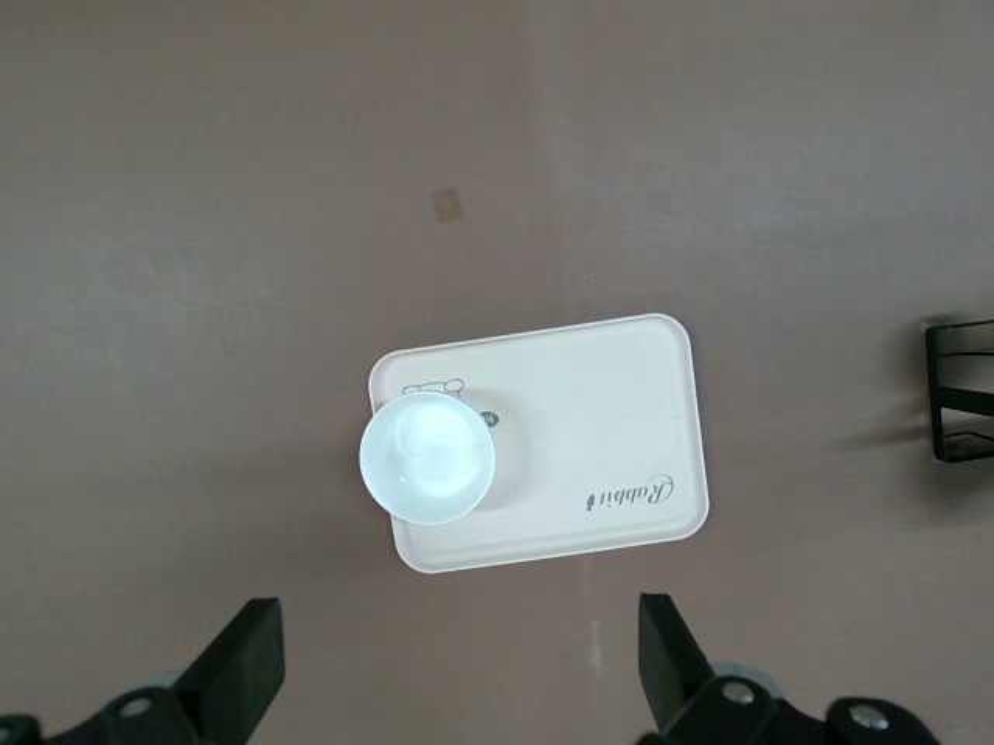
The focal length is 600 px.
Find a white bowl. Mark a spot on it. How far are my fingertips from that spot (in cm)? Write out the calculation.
Where the fingertips would meet: pixel (464, 606), depth ~ 16.4 cm
White bowl: pixel (426, 450), depth ~ 56.6 cm
Ahead = object depth - fingertip depth = 56.6 - 16.4 = 40.2 cm
Right of the fingertips ~ -6.1 cm
Down from the fingertips ~ 0.5 cm
Distance = sqrt(ahead**2 + right**2 + down**2) = sqrt(40.2**2 + (-6.1)**2 + 0.5**2) = 40.7 cm
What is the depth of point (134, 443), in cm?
58.8
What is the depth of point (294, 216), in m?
0.56
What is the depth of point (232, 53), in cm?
55.2
